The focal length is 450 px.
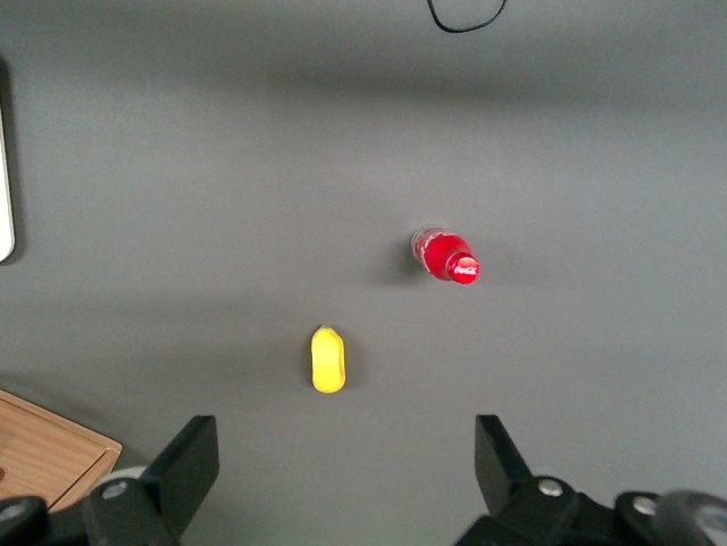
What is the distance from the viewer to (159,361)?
61.4cm

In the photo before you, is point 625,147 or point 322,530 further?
point 322,530

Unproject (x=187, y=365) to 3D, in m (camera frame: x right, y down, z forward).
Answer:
(-0.249, 0.131, 0.616)

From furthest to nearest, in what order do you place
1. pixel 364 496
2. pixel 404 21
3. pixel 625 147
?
pixel 364 496, pixel 625 147, pixel 404 21

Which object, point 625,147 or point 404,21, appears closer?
point 404,21

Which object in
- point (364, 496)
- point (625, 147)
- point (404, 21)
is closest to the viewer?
point (404, 21)

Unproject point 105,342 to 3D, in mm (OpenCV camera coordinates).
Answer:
(-354, 98, 605)

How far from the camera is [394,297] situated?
610 mm

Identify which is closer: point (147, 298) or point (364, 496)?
point (147, 298)

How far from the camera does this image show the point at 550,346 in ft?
2.087

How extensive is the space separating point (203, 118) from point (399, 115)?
0.242 metres

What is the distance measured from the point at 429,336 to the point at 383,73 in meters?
0.347

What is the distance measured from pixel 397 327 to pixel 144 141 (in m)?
0.398

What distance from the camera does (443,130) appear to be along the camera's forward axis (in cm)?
57.7

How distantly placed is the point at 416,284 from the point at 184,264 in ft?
1.003

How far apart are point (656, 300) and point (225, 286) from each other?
0.592 m

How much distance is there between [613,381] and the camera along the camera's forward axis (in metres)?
0.655

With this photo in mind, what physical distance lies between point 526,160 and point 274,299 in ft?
1.243

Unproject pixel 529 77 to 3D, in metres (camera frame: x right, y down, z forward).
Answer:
(0.201, -0.242, 0.571)

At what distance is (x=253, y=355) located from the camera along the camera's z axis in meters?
0.617

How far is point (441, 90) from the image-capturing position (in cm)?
56.8

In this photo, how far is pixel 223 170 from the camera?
57.0 centimetres

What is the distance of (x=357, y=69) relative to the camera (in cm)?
55.6
